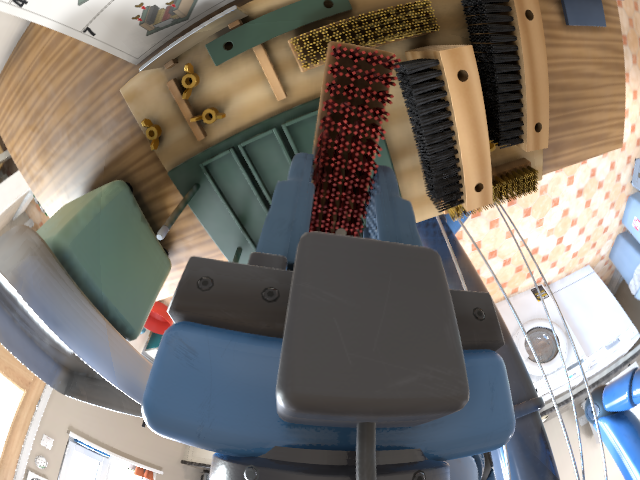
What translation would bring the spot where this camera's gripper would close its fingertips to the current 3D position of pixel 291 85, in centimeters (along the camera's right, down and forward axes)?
(-4.1, -12.4, 10.1)

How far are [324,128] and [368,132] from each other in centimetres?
2.9

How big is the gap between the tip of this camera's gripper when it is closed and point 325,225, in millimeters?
27

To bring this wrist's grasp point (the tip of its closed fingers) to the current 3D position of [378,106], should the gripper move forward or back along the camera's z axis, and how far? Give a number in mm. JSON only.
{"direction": "back", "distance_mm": 18}

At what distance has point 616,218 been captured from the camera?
138.1 cm

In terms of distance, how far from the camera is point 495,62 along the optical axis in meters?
0.164

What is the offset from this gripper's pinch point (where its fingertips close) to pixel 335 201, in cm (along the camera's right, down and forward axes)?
(-0.2, 1.0, 1.5)

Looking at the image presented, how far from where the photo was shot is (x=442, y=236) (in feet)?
3.037

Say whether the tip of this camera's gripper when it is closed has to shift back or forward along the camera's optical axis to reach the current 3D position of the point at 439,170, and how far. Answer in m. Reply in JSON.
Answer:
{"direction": "forward", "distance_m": 0.078}

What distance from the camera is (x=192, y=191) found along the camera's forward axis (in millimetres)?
291

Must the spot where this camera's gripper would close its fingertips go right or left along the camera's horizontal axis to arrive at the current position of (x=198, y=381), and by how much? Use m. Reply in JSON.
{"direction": "left", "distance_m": 0.038}

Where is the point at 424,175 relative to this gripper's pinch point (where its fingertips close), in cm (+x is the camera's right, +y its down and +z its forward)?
(9.4, -3.1, 11.0)

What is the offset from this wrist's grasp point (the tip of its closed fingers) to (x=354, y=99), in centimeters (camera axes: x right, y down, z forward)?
(0.6, -4.0, -2.0)

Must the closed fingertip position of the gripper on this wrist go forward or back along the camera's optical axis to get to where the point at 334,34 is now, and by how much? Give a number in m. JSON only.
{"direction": "forward", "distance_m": 0.046}

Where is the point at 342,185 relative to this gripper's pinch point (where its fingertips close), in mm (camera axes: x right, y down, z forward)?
(1, 2, 6)

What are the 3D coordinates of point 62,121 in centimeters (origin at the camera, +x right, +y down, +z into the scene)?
(-37.7, -17.3, 25.9)

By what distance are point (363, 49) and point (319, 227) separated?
110mm

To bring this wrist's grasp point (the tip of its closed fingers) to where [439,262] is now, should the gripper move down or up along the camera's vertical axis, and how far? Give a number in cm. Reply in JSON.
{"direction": "down", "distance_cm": 3.8}

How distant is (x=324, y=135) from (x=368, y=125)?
0.030 meters

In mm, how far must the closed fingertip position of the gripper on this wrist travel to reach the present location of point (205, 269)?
102
